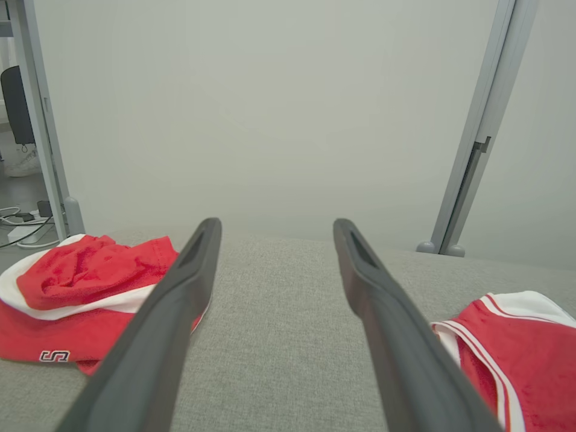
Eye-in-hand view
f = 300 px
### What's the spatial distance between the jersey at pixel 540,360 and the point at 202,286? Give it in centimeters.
29.9 cm.

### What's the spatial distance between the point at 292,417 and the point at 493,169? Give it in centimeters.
66.1 cm.

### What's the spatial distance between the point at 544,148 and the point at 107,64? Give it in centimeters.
97.4 cm.

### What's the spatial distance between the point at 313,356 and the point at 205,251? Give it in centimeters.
20.1 cm.

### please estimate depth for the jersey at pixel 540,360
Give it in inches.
9.5 in.

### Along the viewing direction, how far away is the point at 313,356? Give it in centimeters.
25.1 cm.

